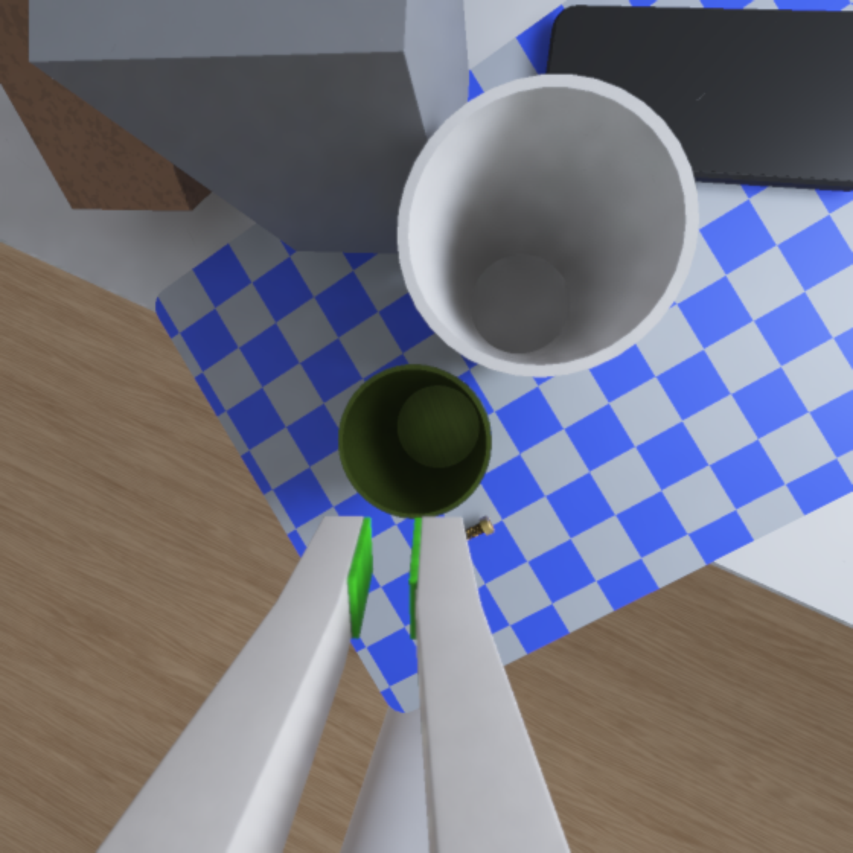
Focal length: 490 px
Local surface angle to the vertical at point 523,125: 6 degrees
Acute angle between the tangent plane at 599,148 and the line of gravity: 6 degrees
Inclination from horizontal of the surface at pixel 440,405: 0 degrees
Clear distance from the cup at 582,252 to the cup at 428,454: 0.01 meters
